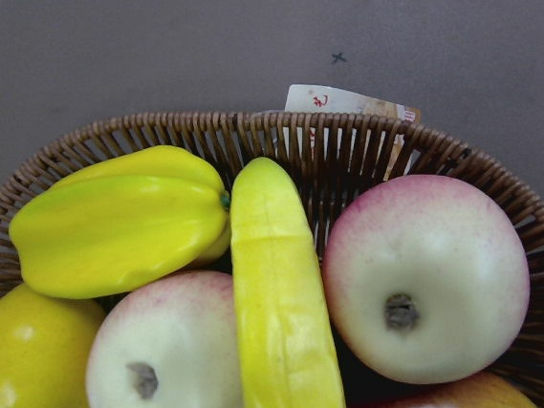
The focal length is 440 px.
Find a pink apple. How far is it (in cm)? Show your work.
Pixel: (425, 271)
Endpoints: (406, 175), (446, 381)
Size in pixels = √((446 - 406)² + (381 - 175)²) = 210 px
Real size ≈ 7.8 cm
Distance from the camera = focal length · real size / size in pixels = 440 · 7.8 / 210 = 16.3 cm
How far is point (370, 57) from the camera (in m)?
0.246
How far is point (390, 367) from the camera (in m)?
0.160
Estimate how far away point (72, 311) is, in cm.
19.8
